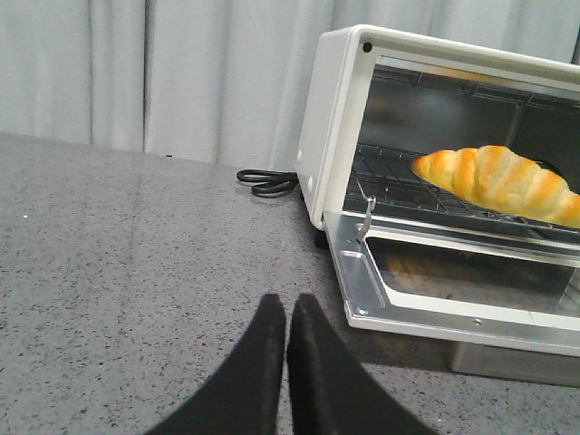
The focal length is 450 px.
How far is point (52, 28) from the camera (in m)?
0.598
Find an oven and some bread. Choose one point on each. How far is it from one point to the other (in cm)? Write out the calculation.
Oven: at (426, 287), depth ≈ 39.3 cm
Bread: at (498, 180), depth ≈ 37.5 cm
Difference in the image plane ≈ 10.8 cm
Depth difference = 39.3 - 37.5 = 1.8 cm
Distance = sqrt(difference in the image plane^2 + depth difference^2) = sqrt(10.8^2 + 1.8^2) = 10.9 cm
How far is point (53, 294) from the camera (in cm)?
29.5
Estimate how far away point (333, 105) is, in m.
0.383
